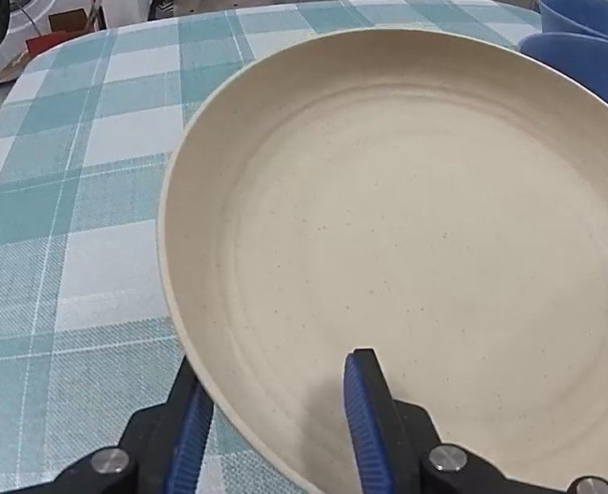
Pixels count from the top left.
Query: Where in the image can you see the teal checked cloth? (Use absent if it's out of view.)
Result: (59, 186)
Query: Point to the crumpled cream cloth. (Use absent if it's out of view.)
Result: absent
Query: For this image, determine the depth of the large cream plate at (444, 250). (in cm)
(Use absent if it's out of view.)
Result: About 16.1 cm.
